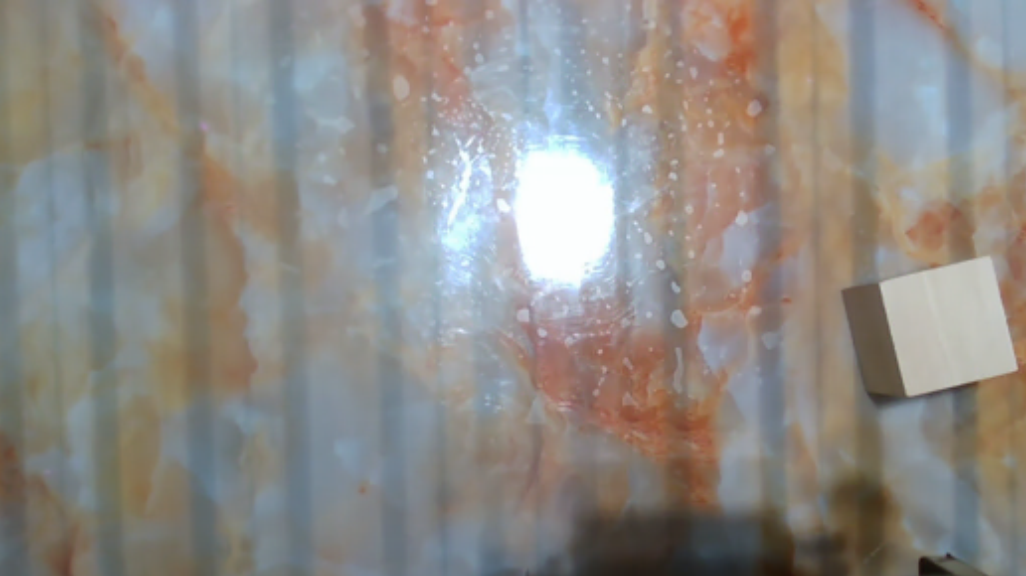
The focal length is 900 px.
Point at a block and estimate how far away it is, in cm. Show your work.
Location: (925, 316)
Endpoints: (916, 274), (943, 388)
Apparent size = √((943 - 916)² + (388 - 274)²) = 117 px
True size ≈ 4.9 cm
Depth = focal length × true size / apparent size = 900 × 4.9 / 117 = 37.7 cm
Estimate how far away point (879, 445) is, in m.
0.43
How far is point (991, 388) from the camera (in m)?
0.43
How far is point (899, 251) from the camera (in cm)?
42.6
